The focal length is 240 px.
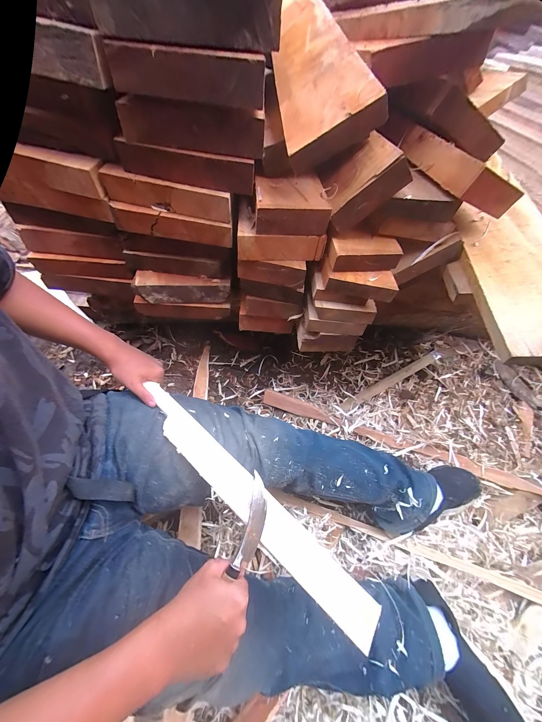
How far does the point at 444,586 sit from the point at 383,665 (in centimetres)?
26.0

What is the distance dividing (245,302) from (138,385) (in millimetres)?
261

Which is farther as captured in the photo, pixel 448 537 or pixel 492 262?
pixel 448 537

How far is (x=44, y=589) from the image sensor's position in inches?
11.21

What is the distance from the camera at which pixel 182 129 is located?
13.69 inches

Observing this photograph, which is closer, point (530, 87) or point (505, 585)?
point (505, 585)

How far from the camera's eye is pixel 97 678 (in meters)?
0.22

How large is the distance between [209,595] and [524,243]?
0.69 meters

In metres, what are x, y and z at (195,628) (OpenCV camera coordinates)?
(-0.081, 0.288, 0.261)

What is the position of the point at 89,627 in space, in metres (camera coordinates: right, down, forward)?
(-0.224, 0.329, 0.300)

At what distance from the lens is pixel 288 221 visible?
39.4 cm

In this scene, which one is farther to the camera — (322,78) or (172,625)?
(322,78)

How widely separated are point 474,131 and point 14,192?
0.85 metres

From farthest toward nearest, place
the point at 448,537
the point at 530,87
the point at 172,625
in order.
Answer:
1. the point at 530,87
2. the point at 448,537
3. the point at 172,625

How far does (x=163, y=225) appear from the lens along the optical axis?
1.438 feet

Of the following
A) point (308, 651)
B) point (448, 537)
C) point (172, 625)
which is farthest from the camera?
point (448, 537)

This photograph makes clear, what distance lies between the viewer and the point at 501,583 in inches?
21.76

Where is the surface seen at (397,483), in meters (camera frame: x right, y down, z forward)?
(0.266, 0.257, 0.511)

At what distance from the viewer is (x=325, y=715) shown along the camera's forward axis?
1.427 feet

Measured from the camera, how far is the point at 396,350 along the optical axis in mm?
858

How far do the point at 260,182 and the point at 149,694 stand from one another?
651mm

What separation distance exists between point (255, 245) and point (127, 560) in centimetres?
51.9

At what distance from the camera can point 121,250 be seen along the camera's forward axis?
493 millimetres
